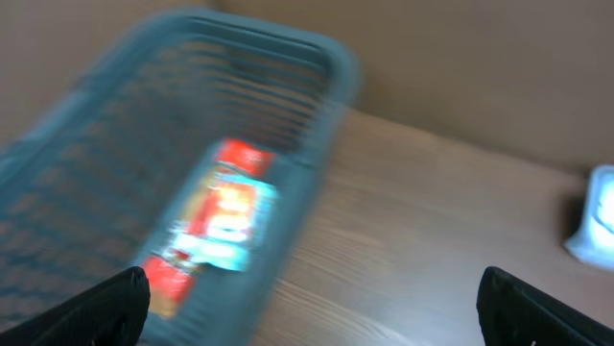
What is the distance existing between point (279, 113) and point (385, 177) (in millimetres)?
234

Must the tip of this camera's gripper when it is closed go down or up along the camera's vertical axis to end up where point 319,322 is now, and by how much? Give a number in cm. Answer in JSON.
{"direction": "down", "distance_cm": 19.0}

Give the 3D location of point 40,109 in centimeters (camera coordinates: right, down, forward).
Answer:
(-38.1, -9.3, 43.8)

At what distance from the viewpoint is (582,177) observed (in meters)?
0.560

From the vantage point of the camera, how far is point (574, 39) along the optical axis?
0.400 meters

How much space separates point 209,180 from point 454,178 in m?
0.441

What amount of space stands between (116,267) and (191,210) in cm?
13.5

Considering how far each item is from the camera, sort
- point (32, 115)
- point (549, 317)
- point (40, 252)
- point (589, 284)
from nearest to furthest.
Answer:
1. point (549, 317)
2. point (40, 252)
3. point (32, 115)
4. point (589, 284)

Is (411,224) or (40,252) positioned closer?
(40,252)

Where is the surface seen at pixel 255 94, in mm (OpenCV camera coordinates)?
(-81, -121, 474)

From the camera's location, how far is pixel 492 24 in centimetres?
42.9

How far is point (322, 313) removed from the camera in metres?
0.475

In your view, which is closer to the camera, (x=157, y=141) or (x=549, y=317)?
(x=549, y=317)

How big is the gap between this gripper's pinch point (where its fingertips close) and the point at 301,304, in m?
0.424

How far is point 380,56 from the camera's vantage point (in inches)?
21.79

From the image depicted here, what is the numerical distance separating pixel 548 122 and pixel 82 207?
2.317 feet

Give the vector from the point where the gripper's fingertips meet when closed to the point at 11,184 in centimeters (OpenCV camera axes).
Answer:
(-30.2, -2.4, 21.9)

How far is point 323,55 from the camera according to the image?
35.4 centimetres

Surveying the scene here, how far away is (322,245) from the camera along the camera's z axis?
1.731 feet

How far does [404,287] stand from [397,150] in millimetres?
258

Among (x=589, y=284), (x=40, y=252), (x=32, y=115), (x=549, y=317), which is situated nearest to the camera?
(x=549, y=317)

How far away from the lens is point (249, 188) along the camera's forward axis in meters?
0.511

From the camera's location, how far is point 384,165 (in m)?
0.596

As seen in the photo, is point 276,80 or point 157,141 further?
point 157,141

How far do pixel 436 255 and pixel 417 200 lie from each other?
0.326 feet

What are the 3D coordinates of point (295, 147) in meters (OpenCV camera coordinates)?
(-0.024, -0.047, 0.548)

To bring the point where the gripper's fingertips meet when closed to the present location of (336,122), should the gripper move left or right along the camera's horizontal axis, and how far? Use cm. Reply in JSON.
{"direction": "right", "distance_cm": 2.8}
